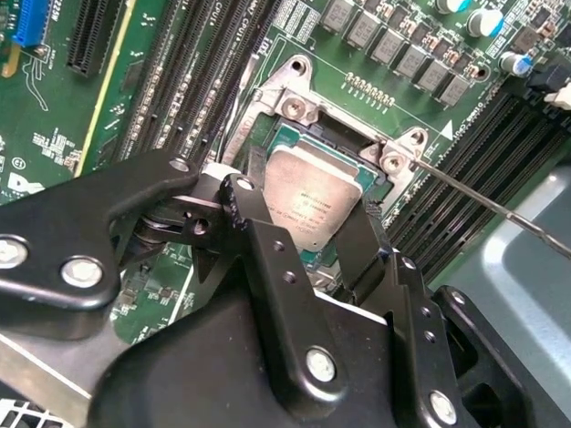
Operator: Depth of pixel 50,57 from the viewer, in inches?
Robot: 5.0 inches
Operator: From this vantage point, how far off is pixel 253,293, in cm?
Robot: 7.8 centimetres
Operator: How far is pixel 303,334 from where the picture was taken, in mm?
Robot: 66 millimetres
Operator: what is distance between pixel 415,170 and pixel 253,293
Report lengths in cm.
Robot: 10.1 centimetres
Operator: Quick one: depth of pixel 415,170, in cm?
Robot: 15.0 centimetres
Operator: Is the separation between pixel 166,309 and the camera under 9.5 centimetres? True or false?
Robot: False
